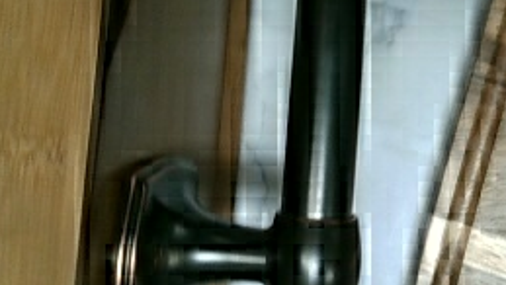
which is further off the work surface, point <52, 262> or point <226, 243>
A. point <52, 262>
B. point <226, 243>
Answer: A. point <52, 262>
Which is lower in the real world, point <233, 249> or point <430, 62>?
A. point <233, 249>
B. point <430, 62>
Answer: B. point <430, 62>
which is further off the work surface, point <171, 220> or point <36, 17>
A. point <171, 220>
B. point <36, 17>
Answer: B. point <36, 17>
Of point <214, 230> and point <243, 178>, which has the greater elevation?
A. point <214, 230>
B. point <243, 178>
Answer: A. point <214, 230>
